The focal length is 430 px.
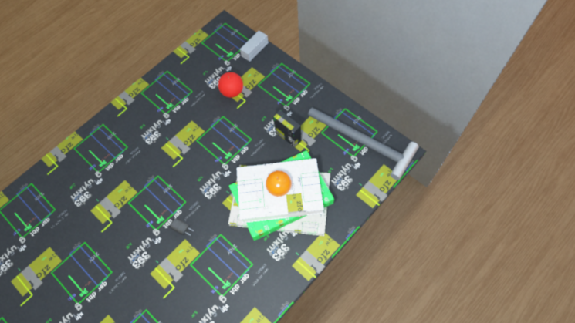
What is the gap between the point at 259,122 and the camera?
1.230m

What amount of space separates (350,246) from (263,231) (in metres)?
1.018

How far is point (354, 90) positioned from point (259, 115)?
0.796m

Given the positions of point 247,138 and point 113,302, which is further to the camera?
point 247,138

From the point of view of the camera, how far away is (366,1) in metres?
1.463

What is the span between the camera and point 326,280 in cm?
190.7

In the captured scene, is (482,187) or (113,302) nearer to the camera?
(113,302)

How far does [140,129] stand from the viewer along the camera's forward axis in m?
1.241

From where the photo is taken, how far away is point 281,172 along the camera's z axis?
1.016 meters

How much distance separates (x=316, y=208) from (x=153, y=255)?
42.7 cm

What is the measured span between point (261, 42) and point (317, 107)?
0.903ft

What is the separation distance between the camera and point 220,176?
1162 mm

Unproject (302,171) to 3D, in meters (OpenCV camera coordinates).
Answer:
(0.039, 0.025, 1.072)

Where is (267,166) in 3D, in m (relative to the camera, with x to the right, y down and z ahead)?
(-0.050, 0.014, 1.083)

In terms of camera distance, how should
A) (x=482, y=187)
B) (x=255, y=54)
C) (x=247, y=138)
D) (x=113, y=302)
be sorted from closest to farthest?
(x=113, y=302) < (x=247, y=138) < (x=255, y=54) < (x=482, y=187)

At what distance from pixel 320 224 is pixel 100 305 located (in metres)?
0.568

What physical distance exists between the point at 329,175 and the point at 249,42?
49.1cm

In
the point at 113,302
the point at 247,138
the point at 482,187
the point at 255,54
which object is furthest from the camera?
the point at 482,187

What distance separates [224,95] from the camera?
4.071 ft

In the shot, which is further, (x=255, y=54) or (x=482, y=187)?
(x=482, y=187)

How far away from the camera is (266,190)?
1.055 meters

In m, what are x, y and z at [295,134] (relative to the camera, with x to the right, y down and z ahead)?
(0.020, -0.071, 1.128)

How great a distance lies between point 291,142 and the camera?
1.176 metres
